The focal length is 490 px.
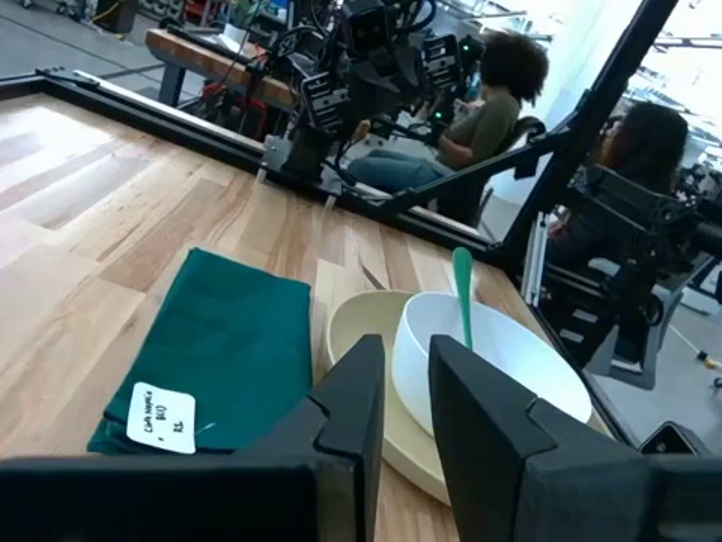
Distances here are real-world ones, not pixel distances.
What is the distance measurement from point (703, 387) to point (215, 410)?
4086 mm

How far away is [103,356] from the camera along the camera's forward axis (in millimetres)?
305

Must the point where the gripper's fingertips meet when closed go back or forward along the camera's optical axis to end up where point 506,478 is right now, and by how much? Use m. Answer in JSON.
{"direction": "back", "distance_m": 0.045}

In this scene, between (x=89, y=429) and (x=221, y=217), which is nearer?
(x=89, y=429)

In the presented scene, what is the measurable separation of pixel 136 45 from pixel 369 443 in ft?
19.744

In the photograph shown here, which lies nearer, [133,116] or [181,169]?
[181,169]

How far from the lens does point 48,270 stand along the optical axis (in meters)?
0.356

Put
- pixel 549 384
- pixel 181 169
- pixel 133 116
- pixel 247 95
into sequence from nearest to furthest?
1. pixel 549 384
2. pixel 181 169
3. pixel 133 116
4. pixel 247 95

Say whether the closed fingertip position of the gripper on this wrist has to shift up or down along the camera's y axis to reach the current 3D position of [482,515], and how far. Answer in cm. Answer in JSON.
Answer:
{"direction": "down", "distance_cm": 1.7}

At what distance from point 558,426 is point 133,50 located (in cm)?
573.4

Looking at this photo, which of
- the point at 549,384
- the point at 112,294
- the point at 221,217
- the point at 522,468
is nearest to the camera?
the point at 522,468

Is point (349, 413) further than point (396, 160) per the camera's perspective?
No

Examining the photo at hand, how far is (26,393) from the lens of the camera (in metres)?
0.262

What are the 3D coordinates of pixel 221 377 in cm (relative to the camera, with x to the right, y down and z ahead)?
(-9.0, 6.9, 31.7)

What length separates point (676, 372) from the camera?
343.3 cm

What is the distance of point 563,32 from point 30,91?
4.150 meters

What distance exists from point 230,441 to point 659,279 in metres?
0.821

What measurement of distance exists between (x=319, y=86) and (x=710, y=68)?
17.113 ft

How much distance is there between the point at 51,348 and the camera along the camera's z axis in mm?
295

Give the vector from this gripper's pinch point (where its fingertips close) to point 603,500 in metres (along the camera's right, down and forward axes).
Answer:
(0.010, 0.001, -0.066)

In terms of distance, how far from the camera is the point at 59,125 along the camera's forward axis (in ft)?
1.943

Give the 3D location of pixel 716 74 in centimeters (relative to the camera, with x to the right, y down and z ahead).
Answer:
(321.5, -177.5, 430.7)

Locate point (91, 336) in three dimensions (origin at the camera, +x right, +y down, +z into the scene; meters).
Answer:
(-0.175, 0.042, 0.316)

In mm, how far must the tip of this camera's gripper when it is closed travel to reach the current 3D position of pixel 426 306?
314

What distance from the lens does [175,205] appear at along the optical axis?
0.532 meters

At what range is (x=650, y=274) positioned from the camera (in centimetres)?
82.8

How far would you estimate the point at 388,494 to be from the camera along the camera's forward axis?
0.297m
